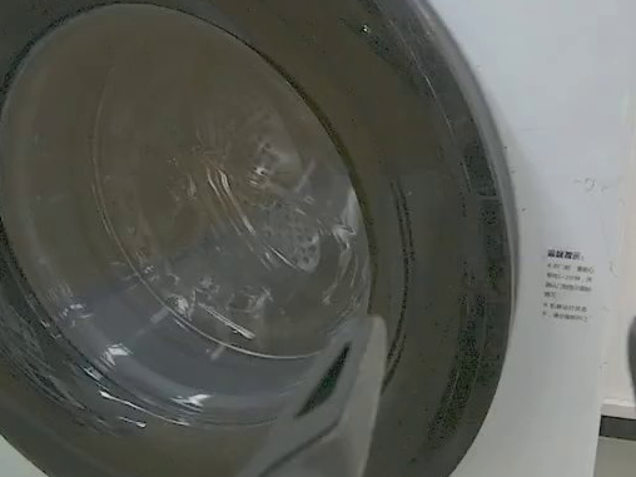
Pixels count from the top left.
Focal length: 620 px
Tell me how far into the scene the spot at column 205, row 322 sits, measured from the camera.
549 mm
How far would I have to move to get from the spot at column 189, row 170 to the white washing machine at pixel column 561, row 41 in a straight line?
297 mm
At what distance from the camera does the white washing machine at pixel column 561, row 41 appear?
319 mm
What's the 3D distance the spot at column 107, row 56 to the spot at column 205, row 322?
209 mm
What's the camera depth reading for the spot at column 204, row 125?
486 mm
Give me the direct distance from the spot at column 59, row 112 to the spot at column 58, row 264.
126 mm
